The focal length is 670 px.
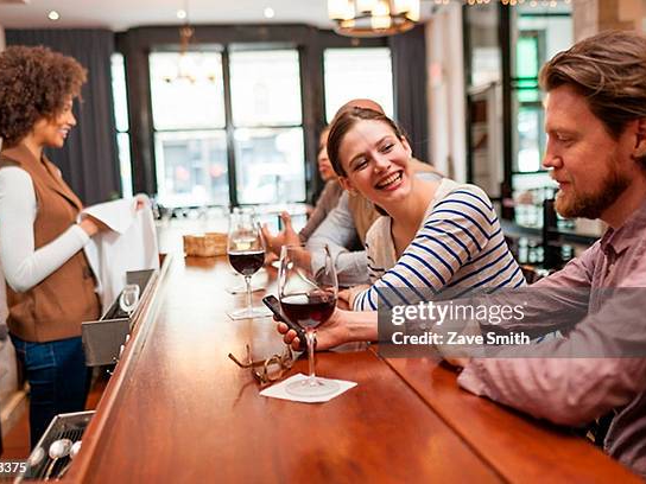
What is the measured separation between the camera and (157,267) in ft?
8.12

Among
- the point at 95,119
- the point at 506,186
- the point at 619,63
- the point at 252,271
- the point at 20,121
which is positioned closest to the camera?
the point at 619,63

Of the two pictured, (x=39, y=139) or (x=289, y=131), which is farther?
(x=289, y=131)

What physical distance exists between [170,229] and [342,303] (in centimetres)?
285

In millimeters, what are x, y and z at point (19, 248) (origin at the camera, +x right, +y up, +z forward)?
(-944, -20, 2085)

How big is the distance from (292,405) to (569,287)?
64 cm

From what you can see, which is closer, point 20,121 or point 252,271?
point 252,271

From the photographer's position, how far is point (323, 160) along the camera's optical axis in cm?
330

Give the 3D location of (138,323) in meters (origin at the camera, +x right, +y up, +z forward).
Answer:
(-0.39, -0.17, 1.43)

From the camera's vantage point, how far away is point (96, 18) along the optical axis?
7259 millimetres

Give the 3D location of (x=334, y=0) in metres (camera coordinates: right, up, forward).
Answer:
(0.07, 1.45, 4.06)

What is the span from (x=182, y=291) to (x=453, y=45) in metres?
6.58

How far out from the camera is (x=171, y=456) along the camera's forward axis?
76 cm

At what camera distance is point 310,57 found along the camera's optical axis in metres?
8.16

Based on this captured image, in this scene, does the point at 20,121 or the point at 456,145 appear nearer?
the point at 20,121

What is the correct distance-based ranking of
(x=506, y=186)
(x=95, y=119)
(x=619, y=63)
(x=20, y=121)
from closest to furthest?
1. (x=619, y=63)
2. (x=20, y=121)
3. (x=506, y=186)
4. (x=95, y=119)

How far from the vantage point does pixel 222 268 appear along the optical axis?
2325 mm

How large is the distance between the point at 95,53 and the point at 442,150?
13.9 feet

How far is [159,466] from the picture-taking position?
0.74 m

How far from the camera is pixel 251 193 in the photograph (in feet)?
27.8

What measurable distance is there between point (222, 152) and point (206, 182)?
43cm

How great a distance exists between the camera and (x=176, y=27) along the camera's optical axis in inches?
307

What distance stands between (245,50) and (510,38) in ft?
11.0
